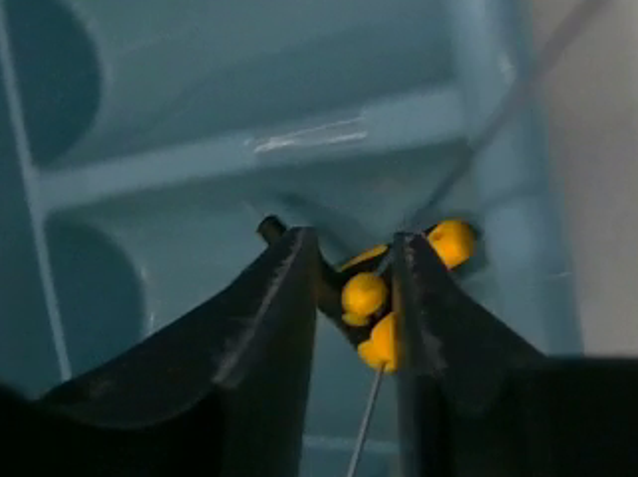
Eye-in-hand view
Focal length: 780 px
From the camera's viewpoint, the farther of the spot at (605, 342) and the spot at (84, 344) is the spot at (84, 344).
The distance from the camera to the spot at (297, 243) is 13.8 cm.
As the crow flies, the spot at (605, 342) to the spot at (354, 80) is 13.7 cm.
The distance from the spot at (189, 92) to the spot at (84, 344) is 13.5 cm.
